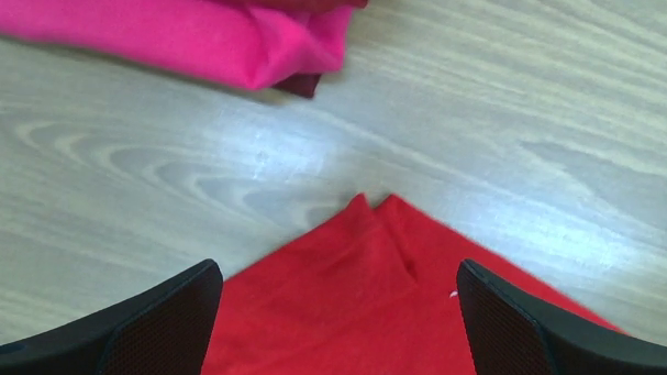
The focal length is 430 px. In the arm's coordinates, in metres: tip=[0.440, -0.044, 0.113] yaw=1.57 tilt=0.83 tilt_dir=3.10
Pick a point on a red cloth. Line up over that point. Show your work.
Red cloth: at (337, 371)
Going straight down, the gripper lands at: (335, 244)
Gap right in the picture: about 0.001 m
Gap up in the picture: about -0.075 m
Picture right, in the arm's axes = (cos(yaw), sin(yaw)) = (cos(1.57), sin(1.57)) = (0.001, 1.000)
Picture up, in the arm's axes = (-sin(yaw), cos(yaw)) = (-1.000, 0.001)
Move = gap right * picture right + gap up * picture up = 0.001 * (0.001, 1.000) + (-0.075) * (-1.000, 0.001) = (0.075, 0.001) m
New position = tip + move = (0.440, -0.044) + (0.075, 0.001) = (0.515, -0.043) m
Length of the move = sqrt(0.075^2 + 0.001^2) = 0.075 m
Lined up before moving (within 0.02 m)? 0.075 >= 0.02, so no
